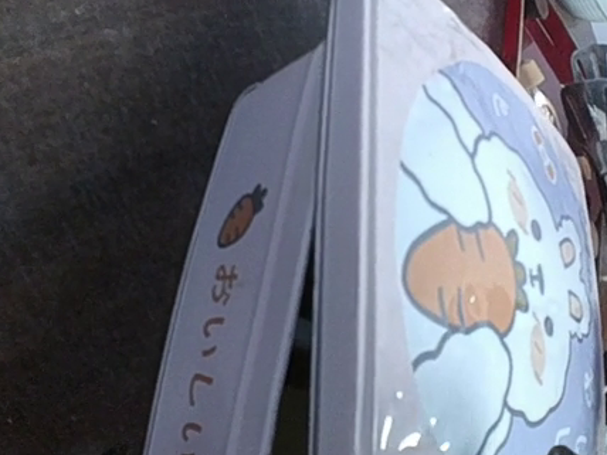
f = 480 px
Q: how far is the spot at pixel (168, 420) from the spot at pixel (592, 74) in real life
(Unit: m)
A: 0.387 meters.
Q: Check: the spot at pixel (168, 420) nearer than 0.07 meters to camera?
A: No.
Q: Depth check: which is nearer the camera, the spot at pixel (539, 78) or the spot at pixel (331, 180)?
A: The spot at pixel (331, 180).
